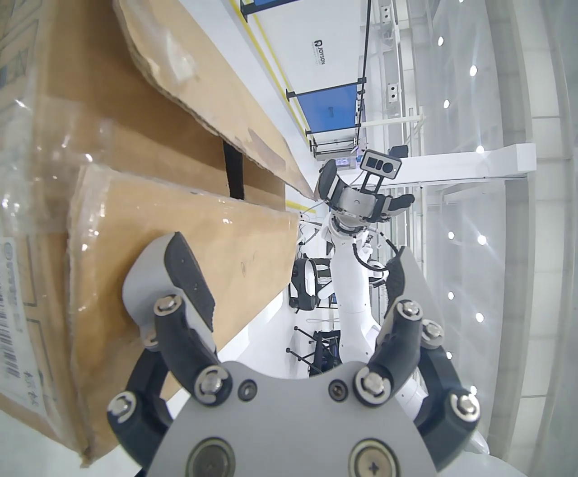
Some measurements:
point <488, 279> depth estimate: 578.7 cm
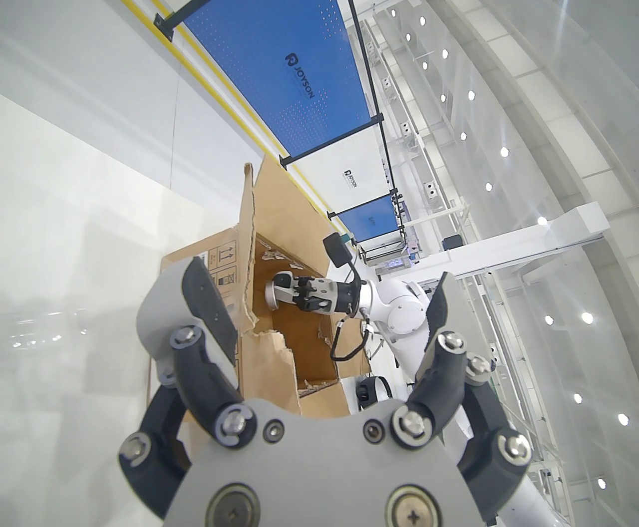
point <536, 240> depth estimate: 569.6 cm
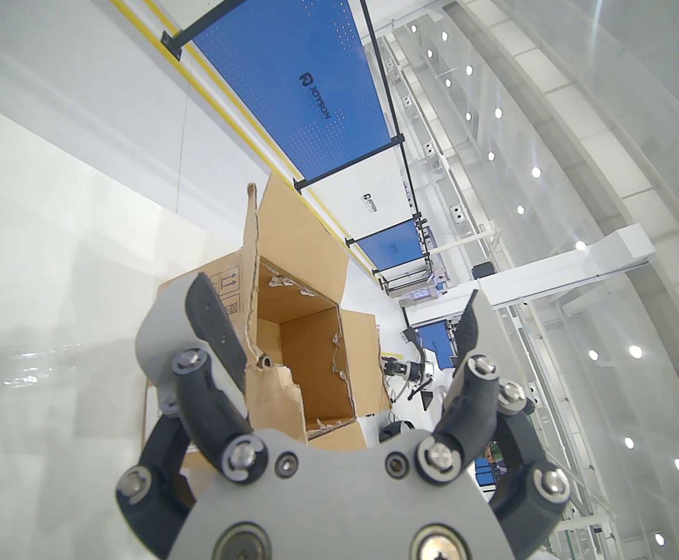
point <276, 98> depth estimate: 188.8 cm
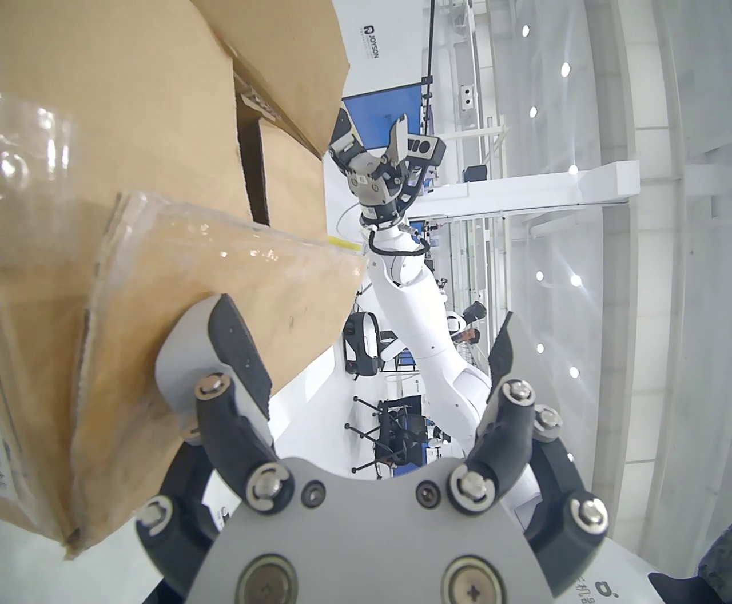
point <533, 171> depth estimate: 671.9 cm
